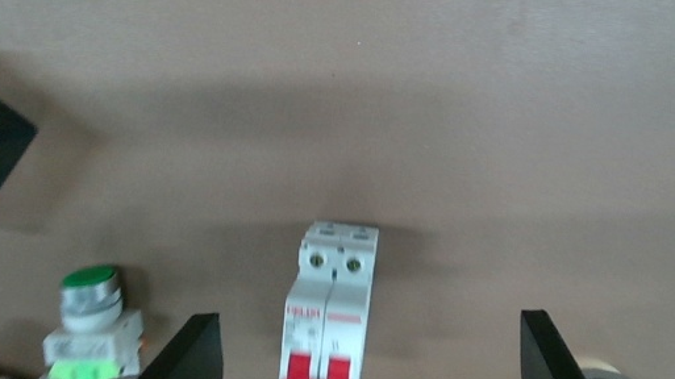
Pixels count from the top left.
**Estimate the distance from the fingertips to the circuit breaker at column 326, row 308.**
The circuit breaker at column 326, row 308 is 7.0 cm away.

